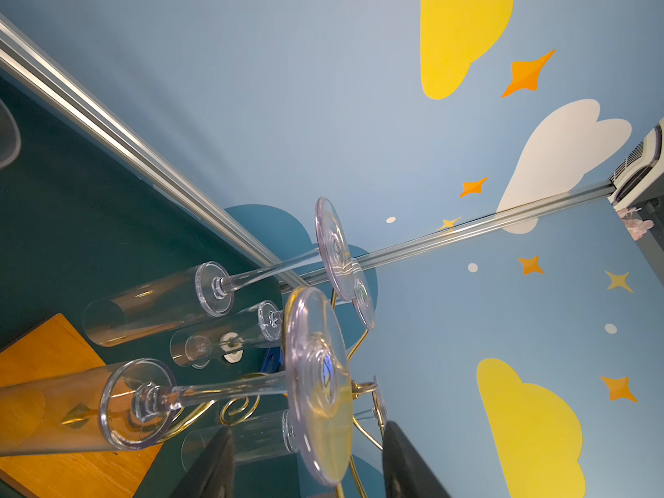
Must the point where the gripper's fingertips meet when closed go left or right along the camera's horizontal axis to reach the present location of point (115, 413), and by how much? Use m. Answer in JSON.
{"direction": "left", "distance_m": 0.100}

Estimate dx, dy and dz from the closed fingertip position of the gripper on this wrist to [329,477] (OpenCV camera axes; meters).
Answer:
(0.008, 0.014, 0.002)

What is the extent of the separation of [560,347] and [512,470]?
29.0cm

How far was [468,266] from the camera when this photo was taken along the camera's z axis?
0.829m

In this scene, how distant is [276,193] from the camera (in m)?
0.591

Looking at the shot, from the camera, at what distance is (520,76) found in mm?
478

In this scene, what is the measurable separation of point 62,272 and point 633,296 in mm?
1098

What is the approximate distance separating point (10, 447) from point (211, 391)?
0.154 metres

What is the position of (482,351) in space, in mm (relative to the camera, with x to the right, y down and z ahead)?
(385, 251, 738)

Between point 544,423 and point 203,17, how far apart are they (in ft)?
3.074

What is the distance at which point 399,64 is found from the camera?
1.375 ft

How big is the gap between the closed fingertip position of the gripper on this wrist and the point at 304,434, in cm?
0.6

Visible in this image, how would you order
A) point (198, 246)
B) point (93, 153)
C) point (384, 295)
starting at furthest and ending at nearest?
point (384, 295) > point (198, 246) > point (93, 153)

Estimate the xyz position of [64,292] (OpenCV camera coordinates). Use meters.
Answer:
(-0.325, 0.048, 0.305)

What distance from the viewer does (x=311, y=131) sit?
480mm

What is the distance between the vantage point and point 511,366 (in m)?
0.709

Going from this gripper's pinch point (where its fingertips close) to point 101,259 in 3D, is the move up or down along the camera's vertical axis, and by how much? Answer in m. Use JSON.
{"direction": "up", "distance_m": 0.047}

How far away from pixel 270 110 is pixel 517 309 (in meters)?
0.736

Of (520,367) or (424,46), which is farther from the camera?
(520,367)

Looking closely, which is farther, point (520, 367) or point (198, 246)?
point (520, 367)

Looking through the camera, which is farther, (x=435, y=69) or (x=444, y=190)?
(x=444, y=190)

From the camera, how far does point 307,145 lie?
1.651 ft

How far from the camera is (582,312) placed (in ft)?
2.351

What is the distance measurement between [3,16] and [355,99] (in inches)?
15.95

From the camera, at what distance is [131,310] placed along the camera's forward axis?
235 mm

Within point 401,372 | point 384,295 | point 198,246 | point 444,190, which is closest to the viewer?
point 198,246

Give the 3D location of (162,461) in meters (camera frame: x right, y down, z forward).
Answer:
(-0.243, 0.283, 0.352)
